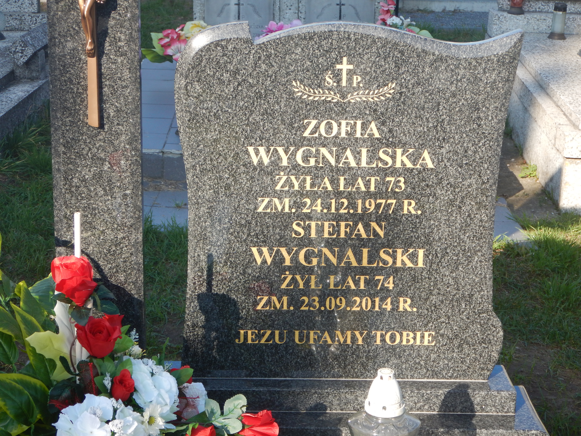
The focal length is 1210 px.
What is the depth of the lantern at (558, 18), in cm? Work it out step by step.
Endpoints: (558, 2), (557, 40)
Real size ≈ 20.3 cm
Apparent size = √((558 - 557)² + (40 - 2)²) = 38 px
Depth = focal length · real size / apparent size = 1210 · 20.3 / 38 = 646.4 cm
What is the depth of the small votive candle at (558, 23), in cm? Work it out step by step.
Endpoints: (558, 2), (556, 40)
Real size ≈ 20.3 cm
Apparent size = √((558 - 556)² + (40 - 2)²) = 38 px
Depth = focal length · real size / apparent size = 1210 · 20.3 / 38 = 646.4 cm
